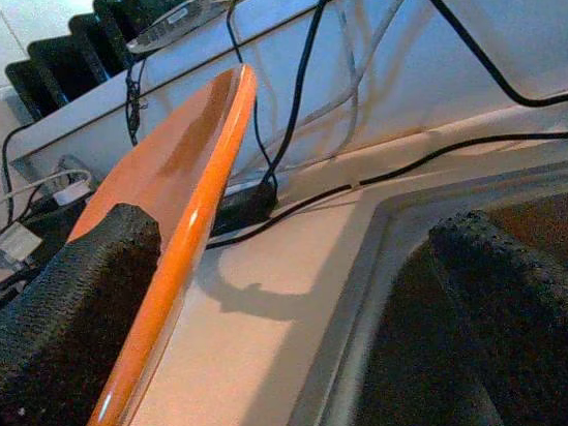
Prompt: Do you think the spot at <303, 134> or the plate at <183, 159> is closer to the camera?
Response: It looks like the plate at <183, 159> is nearer.

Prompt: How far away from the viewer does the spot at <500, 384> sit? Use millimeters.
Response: Approximately 77 millimeters.

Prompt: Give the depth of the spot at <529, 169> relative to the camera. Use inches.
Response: That's 14 inches.

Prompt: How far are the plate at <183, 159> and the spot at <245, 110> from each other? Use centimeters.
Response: About 9 centimeters, straight-line.

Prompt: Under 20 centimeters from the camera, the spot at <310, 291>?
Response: no

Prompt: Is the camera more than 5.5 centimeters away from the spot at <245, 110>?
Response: yes

